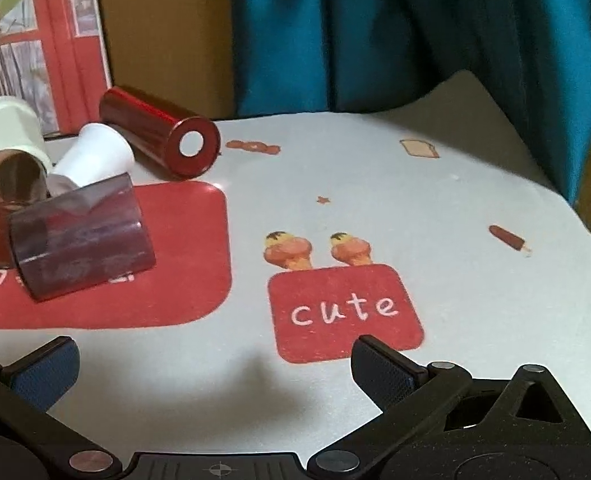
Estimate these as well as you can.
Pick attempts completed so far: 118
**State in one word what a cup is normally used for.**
Drinking

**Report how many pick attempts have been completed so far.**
So far, 118 pick attempts have been completed.

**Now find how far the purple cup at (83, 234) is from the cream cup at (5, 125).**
approximately 204mm

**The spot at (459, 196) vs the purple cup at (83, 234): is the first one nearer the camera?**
no

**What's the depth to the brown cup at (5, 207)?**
approximately 256mm

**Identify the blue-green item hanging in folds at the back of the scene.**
It is a curtain or draped cloth.

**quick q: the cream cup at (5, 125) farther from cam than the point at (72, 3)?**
no

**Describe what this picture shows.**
A black robotic gripper is held above a white surface with red printed patches and small food pictures, with several cups and a shiny red cylinder lying on the left.

